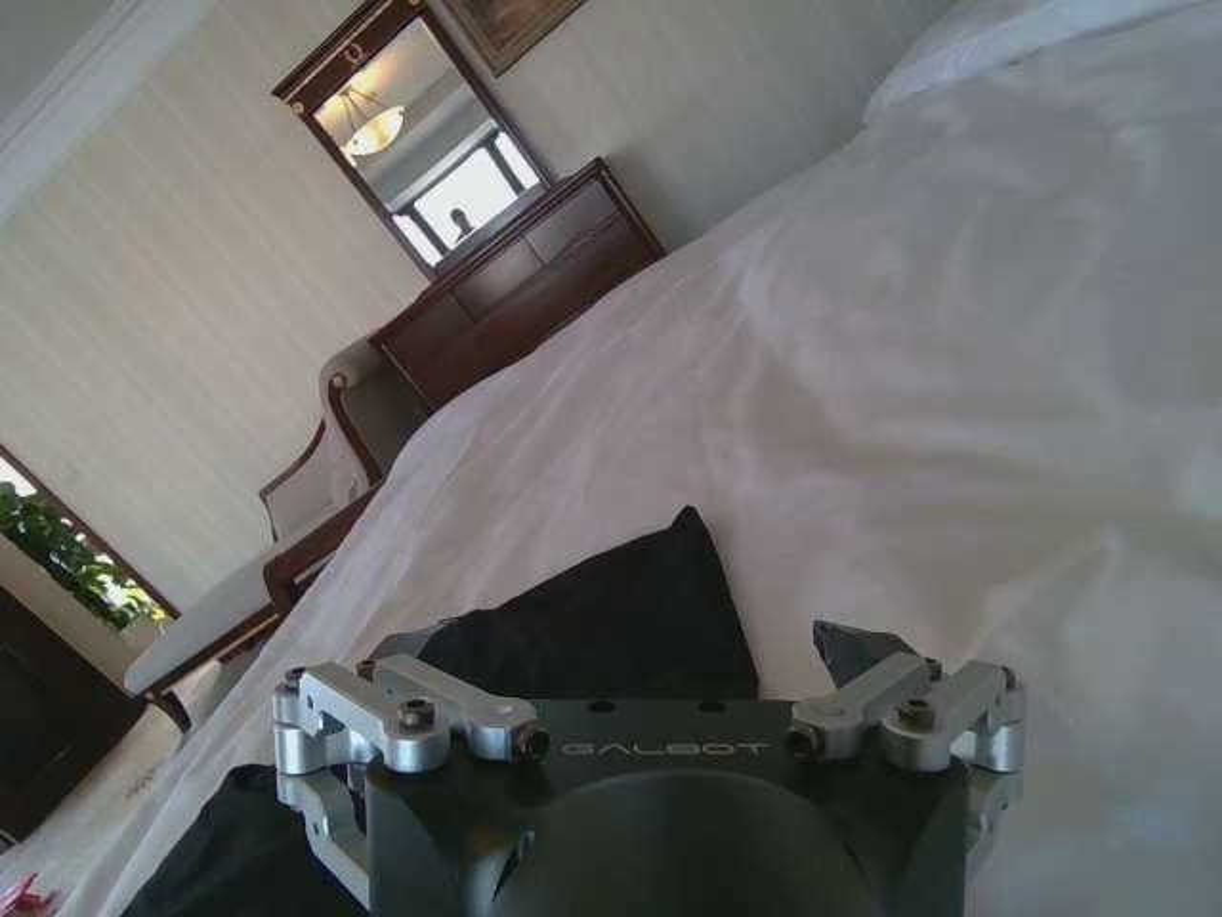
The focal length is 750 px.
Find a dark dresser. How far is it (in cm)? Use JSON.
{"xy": [579, 239], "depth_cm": 281.8}
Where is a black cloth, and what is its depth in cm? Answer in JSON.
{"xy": [638, 621], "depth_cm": 36.7}
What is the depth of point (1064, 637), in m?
0.218
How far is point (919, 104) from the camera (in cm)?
101.5
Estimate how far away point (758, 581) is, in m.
0.341
